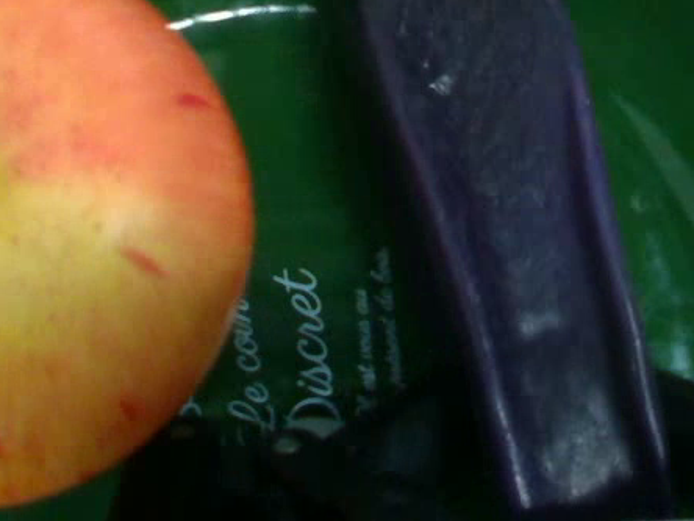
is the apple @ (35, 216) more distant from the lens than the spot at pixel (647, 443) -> No.
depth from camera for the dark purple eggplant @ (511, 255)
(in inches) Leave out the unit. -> 6.3
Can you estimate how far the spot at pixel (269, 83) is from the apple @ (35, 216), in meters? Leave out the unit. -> 0.064
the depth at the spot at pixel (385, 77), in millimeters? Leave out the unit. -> 161
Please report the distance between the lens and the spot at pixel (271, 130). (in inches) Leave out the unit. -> 7.0
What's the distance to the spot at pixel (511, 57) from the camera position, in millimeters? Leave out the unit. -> 163
